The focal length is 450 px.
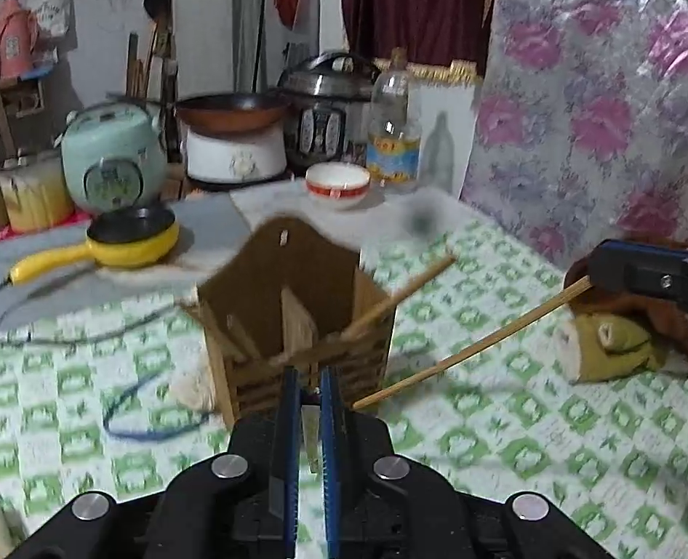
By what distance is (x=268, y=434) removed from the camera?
0.300 feet

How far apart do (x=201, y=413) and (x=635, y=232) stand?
0.666 meters

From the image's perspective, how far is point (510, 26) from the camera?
665mm

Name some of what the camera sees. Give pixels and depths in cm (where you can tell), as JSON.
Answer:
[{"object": "white bowl", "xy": [338, 185], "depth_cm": 79.5}, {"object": "yellow pan", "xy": [134, 235], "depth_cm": 62.9}, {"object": "green checked tablecloth", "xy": [513, 427], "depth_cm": 41.1}, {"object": "wooden utensil holder", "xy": [302, 326], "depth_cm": 34.1}, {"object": "clear bottle", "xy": [394, 129]}]

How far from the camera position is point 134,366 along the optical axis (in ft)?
1.469

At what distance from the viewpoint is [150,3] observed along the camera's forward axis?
178.0cm

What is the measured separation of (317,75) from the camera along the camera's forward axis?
953mm

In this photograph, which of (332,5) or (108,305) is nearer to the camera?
(108,305)

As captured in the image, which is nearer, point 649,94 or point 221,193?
point 649,94

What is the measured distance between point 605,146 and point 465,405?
1.606 ft

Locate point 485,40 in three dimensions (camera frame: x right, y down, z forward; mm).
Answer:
(275, -446, 728)

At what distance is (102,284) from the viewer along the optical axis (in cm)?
58.2

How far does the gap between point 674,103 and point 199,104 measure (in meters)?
0.932

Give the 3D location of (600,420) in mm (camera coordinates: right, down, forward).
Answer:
(282, 154, 414)

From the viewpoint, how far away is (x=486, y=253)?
696 millimetres

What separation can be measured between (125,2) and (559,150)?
2.158 m

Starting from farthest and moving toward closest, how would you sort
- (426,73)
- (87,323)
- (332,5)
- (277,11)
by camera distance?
(277,11) → (332,5) → (426,73) → (87,323)

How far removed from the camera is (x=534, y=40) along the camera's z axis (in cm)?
64.4
